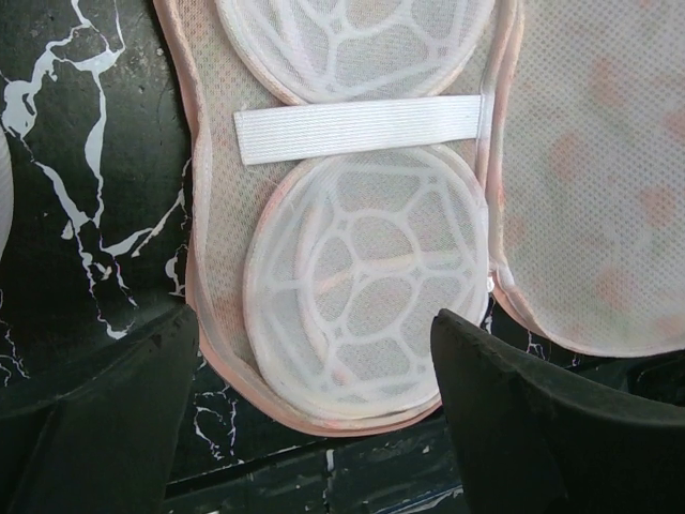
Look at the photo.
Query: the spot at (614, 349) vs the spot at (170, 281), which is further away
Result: The spot at (614, 349).
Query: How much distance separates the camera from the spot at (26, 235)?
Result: About 17.9 centimeters.
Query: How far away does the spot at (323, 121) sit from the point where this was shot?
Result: About 20.5 centimeters.
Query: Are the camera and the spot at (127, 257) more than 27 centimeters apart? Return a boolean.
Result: False
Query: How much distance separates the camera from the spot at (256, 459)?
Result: About 25.8 centimeters.
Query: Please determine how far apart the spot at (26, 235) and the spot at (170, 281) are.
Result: About 6.0 centimeters.
